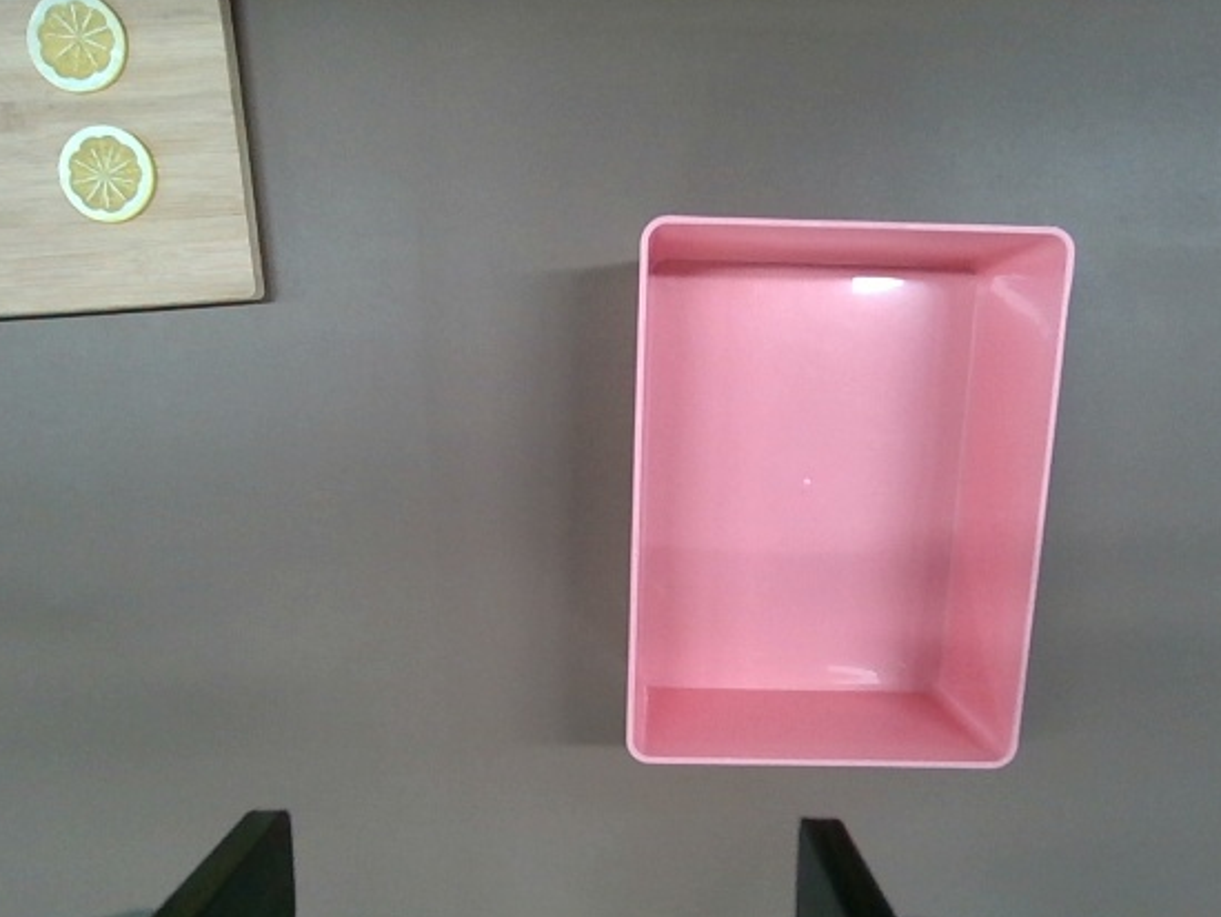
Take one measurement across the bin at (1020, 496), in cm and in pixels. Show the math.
Real span ~ 25.8 cm
Edge pixels: (634, 488), (1044, 502)
Span in the image = sqrt((1044 - 634)**2 + (502 - 488)**2) = 410 px
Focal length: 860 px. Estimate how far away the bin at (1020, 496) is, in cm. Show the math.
Depth = focal length * real span / span in the image = 860 * 25.8 / 410 = 54.1 cm
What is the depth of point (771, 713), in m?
0.59
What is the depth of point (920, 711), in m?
0.59
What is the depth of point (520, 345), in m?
0.58
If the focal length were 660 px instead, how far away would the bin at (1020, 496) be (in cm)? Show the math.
Depth = focal length * real span / span in the image = 660 * 25.8 / 410 = 41.5 cm
